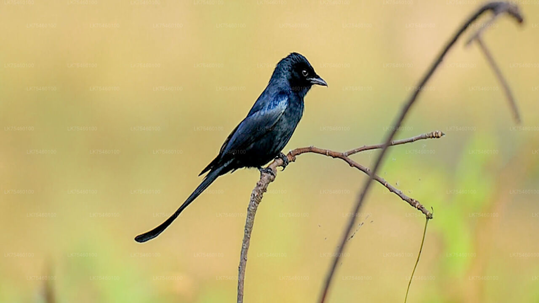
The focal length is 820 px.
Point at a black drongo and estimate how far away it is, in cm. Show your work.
Position in the image: (259, 127)
Endpoints: (146, 240), (313, 69)
Span in the image = √((313 − 146)² + (240 − 69)²) = 239 px
True span ≈ 24.5 cm
Distance from the camera = focal length × true span / span in the image = 820 × 24.5 / 239 = 84.1 cm
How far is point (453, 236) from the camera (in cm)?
63.6
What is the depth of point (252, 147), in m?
0.83
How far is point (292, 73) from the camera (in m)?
0.88
